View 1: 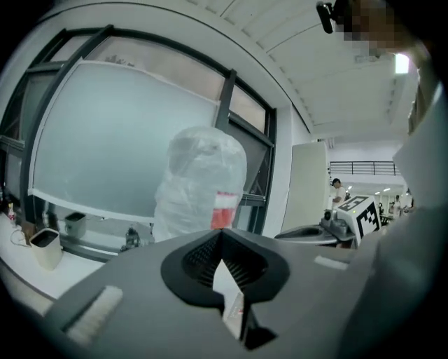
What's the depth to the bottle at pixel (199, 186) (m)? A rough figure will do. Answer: Around 0.22m
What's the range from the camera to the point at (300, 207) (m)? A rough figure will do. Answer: Around 1.05m
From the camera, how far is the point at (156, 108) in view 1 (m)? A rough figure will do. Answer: Around 0.70m
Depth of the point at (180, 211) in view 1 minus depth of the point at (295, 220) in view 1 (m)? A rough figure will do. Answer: Around -0.84m
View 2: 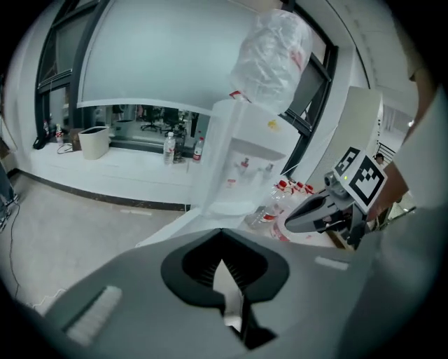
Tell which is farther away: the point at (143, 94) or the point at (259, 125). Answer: The point at (143, 94)
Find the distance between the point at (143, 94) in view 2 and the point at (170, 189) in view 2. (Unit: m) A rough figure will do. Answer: Around 0.82m
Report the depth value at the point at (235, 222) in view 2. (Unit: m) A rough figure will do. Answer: Around 0.61m
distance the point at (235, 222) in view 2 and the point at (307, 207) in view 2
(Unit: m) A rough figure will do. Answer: Around 0.48m
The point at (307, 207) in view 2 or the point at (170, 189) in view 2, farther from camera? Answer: The point at (170, 189) in view 2
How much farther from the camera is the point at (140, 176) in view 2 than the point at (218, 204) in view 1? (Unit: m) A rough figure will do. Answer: 0.37m
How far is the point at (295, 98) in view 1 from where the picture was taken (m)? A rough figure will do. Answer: Around 1.36m
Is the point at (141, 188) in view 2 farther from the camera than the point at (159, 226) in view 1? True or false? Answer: True
